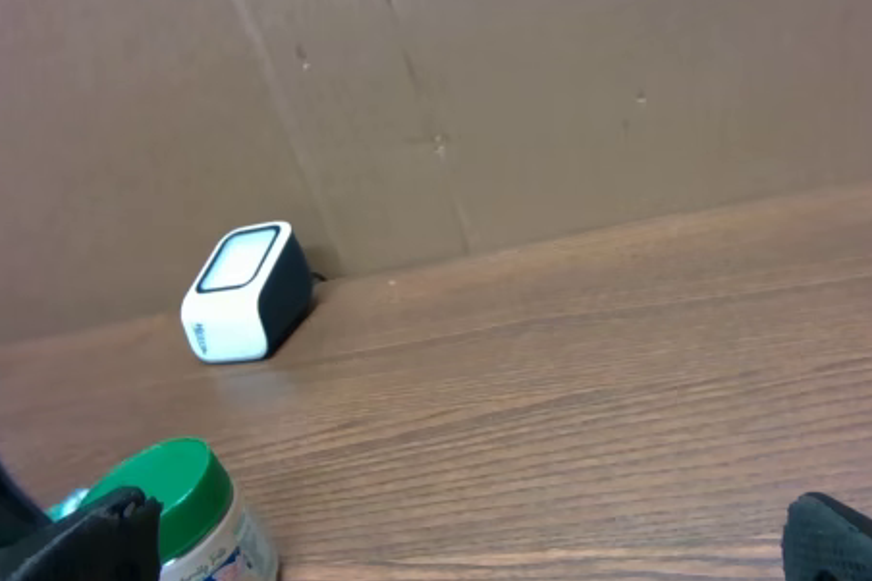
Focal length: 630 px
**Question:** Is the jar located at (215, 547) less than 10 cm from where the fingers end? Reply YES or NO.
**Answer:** NO

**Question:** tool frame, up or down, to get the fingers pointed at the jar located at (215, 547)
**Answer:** down

